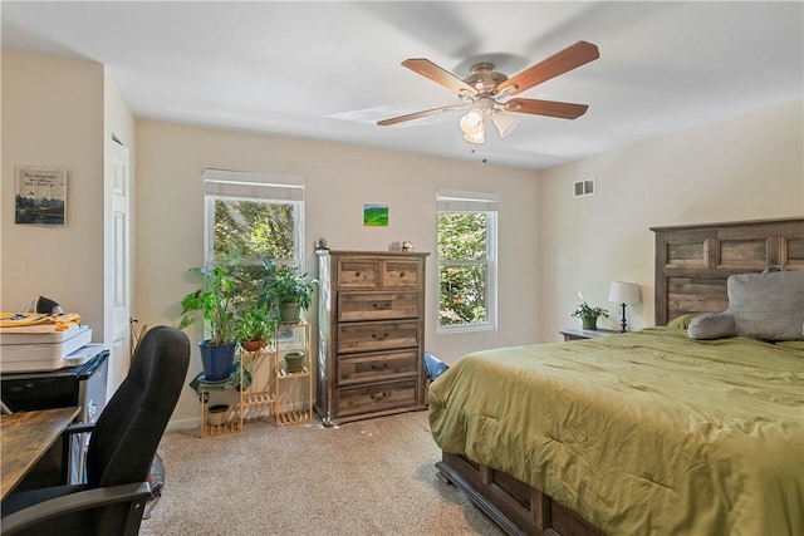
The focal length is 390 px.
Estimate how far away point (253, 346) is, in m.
3.10
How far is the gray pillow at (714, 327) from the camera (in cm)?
248.0
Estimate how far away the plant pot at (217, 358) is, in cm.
297.7
